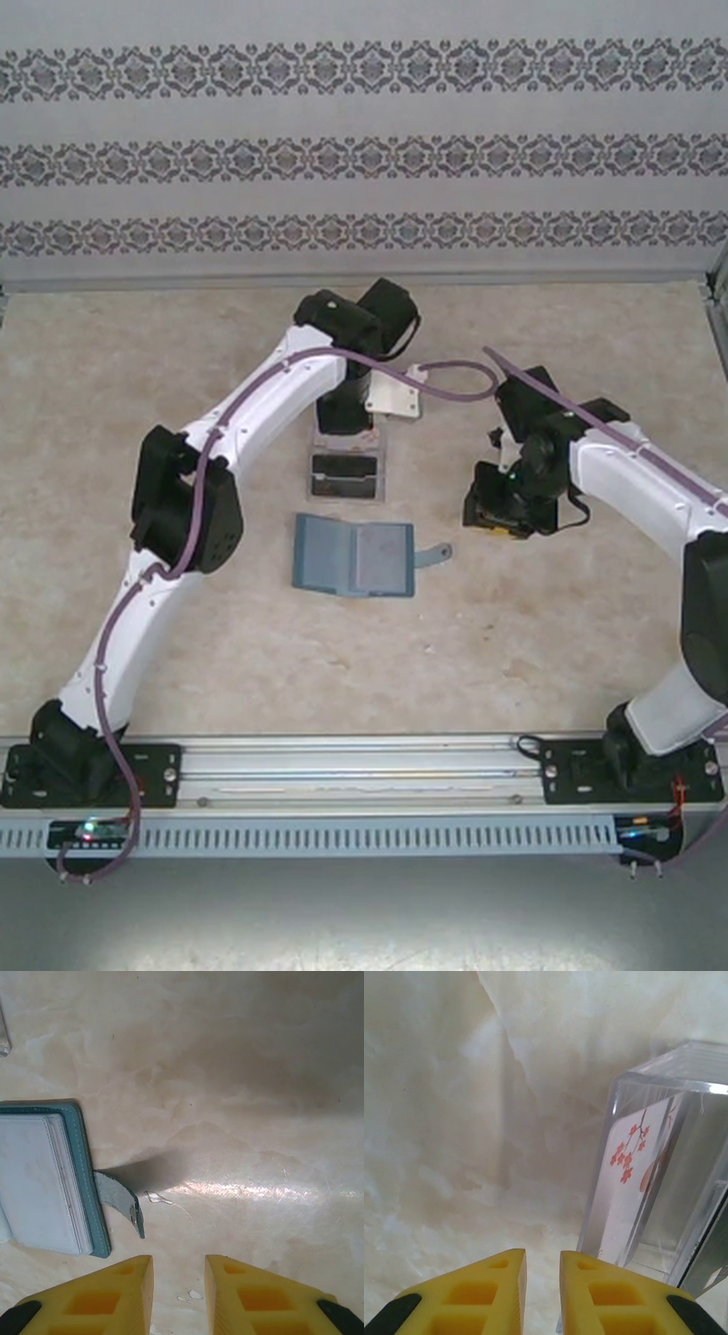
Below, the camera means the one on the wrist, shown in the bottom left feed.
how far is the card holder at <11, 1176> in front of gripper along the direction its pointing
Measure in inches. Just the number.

3.8

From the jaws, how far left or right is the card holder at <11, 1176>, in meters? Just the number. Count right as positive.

-0.107

